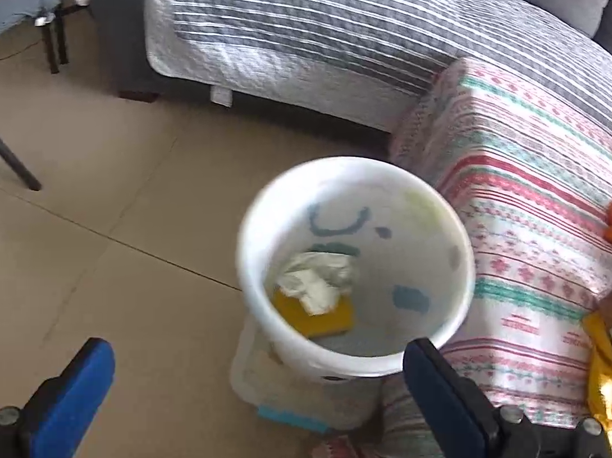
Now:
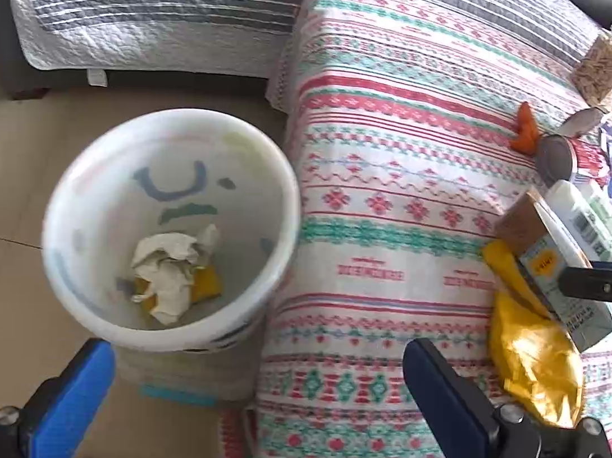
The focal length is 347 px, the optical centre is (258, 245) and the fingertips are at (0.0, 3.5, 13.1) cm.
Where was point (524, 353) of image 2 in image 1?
[607, 398]
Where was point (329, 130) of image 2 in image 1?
[490, 206]
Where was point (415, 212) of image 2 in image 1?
[547, 283]
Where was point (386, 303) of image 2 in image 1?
[529, 351]
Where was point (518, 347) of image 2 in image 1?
[604, 393]
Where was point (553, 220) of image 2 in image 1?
out of view
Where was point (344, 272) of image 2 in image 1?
[506, 324]
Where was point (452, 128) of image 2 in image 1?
[568, 216]
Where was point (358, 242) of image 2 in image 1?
[514, 302]
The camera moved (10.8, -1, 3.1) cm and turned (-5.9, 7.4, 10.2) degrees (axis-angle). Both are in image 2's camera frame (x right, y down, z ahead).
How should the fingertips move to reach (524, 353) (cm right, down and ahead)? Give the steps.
In image 1: (607, 398)
Lens distortion: too large to triangulate
Depth by eye ≈ 15.1 cm
Right of the camera ≈ 15.6 cm
Down from the camera ≈ 6.4 cm
Offset = (right, down, depth) - fingertips = (15.6, 6.4, 15.1) - (0.0, 3.5, 13.1) = (15.6, 2.9, 2.0) cm
Between the fingers? no
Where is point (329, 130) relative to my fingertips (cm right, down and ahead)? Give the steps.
In image 1: (490, 206)
Lens distortion: too large to triangulate
Depth by eye ≈ 24.3 cm
Right of the camera ≈ 5.3 cm
Down from the camera ≈ -8.5 cm
Offset = (right, down, depth) - fingertips = (5.3, -8.5, 24.3) - (0.0, 3.5, 13.1) = (5.3, -12.0, 11.2) cm
Between the fingers? no
